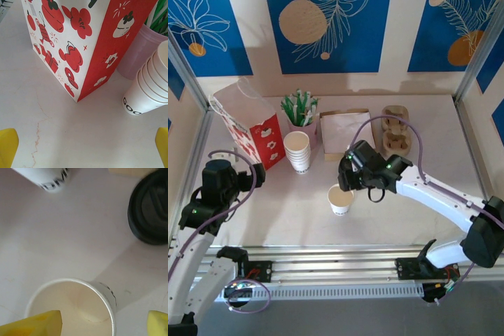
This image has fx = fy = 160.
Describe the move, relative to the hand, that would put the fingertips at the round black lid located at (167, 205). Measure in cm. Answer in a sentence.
The fingertips will meet the round black lid located at (167, 205) after a gripper-frame move of 7.4 centimetres right, 5.1 centimetres up and 12.5 centimetres forward.

